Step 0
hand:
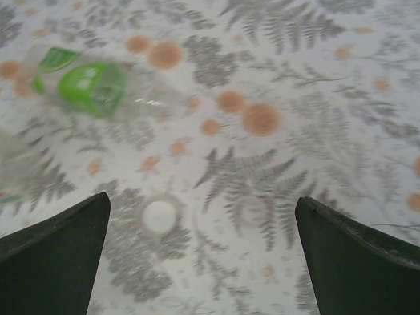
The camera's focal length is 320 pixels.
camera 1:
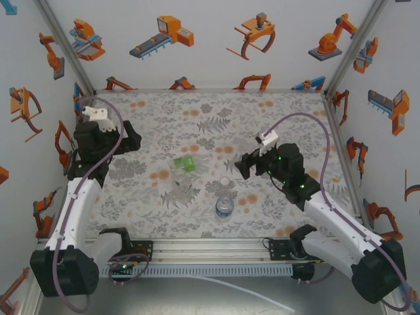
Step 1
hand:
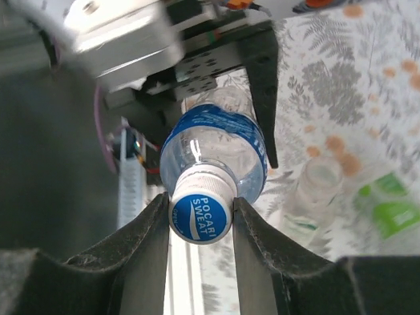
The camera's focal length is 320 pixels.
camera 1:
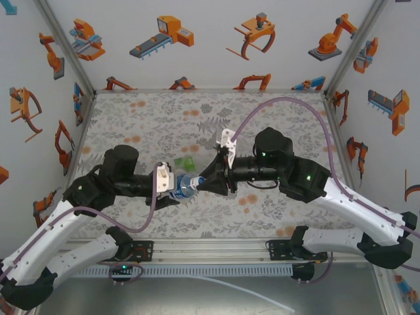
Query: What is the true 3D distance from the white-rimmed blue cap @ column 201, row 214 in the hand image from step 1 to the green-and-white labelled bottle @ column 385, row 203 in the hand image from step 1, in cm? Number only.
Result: 39.1
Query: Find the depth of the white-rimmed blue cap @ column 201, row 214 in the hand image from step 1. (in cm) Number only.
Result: 11.6
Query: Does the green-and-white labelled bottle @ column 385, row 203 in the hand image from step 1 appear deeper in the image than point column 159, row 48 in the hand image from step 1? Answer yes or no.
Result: yes
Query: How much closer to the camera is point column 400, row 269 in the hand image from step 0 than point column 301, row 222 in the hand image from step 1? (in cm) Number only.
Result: 29.4
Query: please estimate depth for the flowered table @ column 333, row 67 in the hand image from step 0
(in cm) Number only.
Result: 36.9
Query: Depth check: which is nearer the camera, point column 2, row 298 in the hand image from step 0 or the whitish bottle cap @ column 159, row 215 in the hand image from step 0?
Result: point column 2, row 298 in the hand image from step 0
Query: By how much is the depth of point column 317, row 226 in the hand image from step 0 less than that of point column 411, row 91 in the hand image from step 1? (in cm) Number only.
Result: 44.0
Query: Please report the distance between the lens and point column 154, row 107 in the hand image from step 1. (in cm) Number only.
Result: 21.4
